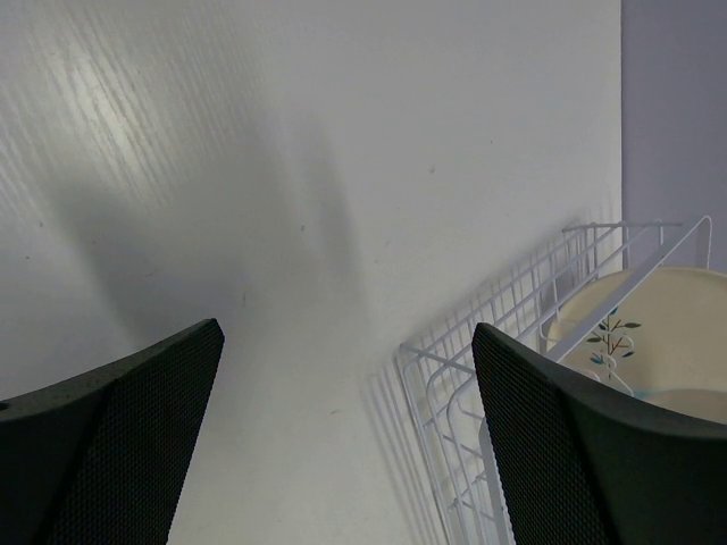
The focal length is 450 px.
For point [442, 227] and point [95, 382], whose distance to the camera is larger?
point [442, 227]
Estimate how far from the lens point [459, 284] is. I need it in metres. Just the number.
0.376
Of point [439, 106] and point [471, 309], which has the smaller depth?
point [439, 106]
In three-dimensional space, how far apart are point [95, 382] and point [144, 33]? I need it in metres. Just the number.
0.182
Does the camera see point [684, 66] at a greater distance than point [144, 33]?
Yes
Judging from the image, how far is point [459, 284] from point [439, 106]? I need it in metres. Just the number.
0.144
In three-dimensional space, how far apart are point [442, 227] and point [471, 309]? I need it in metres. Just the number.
0.089
